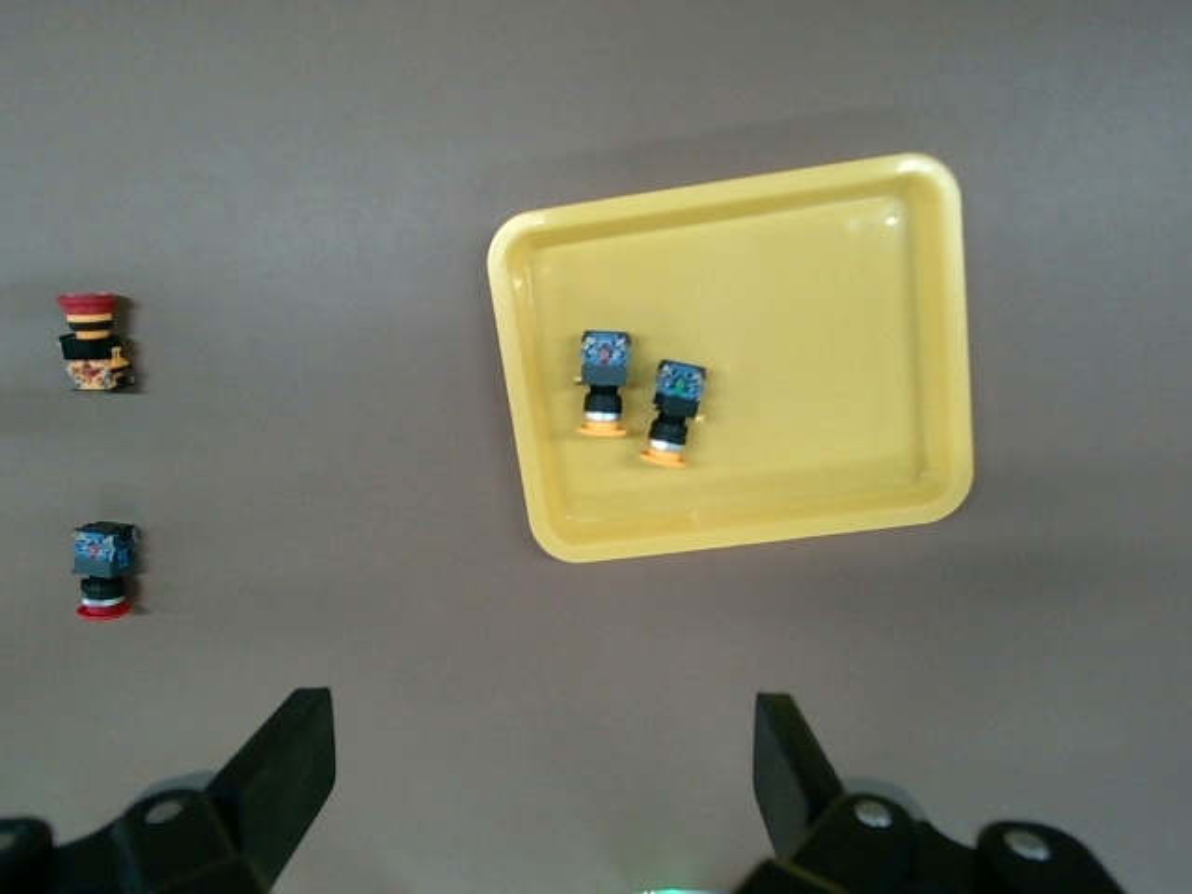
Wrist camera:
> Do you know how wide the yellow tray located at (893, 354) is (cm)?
33.5 centimetres
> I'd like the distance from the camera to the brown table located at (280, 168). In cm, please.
54.6 centimetres
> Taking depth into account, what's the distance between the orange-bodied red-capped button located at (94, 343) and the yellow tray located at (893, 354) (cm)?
61.7 centimetres
